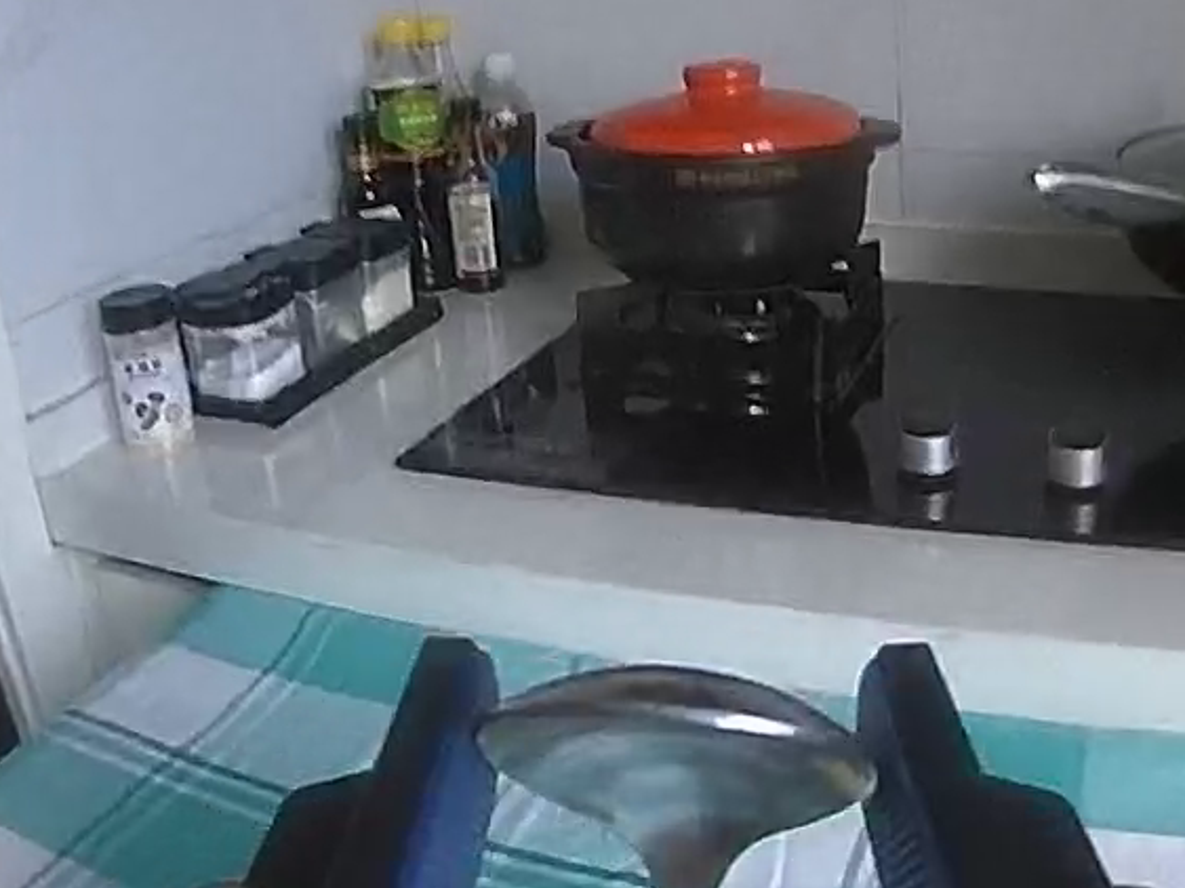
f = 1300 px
Judging by the image, how wide do you think the red-lidded pot is (millimetres)? 202 mm
What's the range from the camera to the steel spoon at pixel 697,769 (millimetres)? 110 mm
